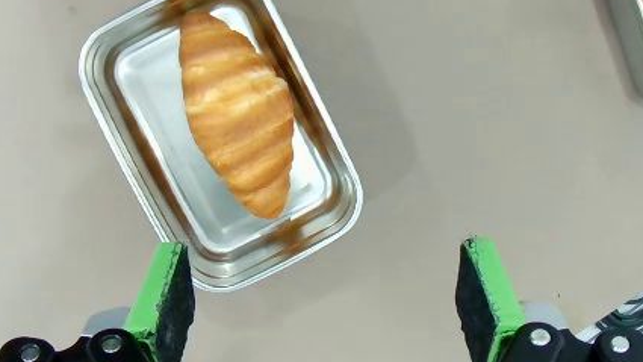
Would you mind estimating how wide the golden croissant seen at <238, 100> is?
=> 6.8 centimetres.
Let me know the depth of the container seen at <130, 78>.
=> 37.1 centimetres.
Along its longest axis, how long is the golden croissant seen at <238, 100>?
=> 12.3 centimetres.
